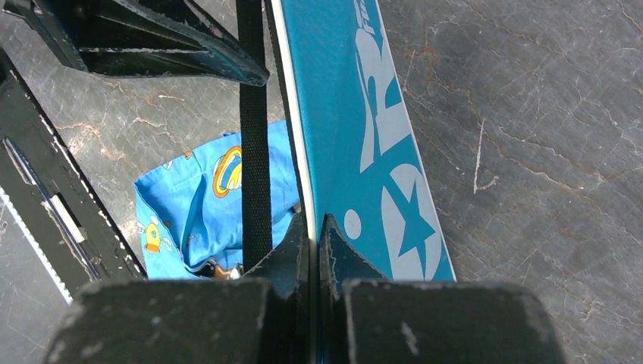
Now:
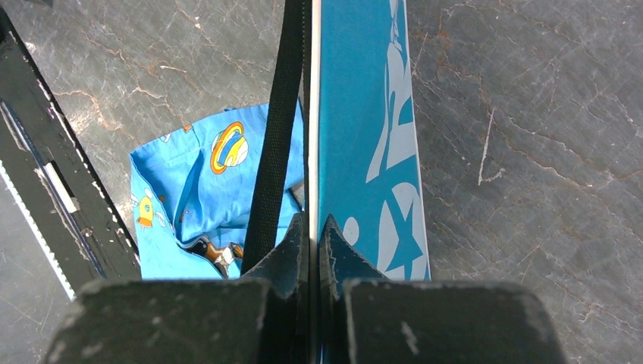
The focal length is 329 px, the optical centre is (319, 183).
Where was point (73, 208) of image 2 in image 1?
[81, 237]
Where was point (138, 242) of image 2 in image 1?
[147, 267]
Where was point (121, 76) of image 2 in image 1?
[121, 107]
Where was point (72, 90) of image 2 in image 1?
[74, 123]
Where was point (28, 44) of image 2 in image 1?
[29, 81]
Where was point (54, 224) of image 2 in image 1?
[63, 254]
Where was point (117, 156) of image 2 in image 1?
[122, 185]
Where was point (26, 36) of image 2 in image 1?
[27, 73]
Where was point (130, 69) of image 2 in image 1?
[130, 100]
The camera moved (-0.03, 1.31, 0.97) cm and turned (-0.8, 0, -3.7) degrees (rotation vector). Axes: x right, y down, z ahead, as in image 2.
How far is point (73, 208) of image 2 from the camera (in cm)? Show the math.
Same point in image 1: (81, 237)
Lens distortion: small
Without the rotation = (81, 237) rotated by (0.8, 0, 3.7) degrees = (79, 217)
Parallax in y = 217 - 208 = 9 px, too small to triangulate
Depth ~ 41.0 cm
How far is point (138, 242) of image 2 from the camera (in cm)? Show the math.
Same point in image 1: (147, 267)
Lens distortion: small
Without the rotation = (147, 267) rotated by (0.8, 0, 3.7) degrees = (143, 251)
Parallax in y = 251 - 242 = 9 px, too small to triangulate
Depth ~ 37.5 cm
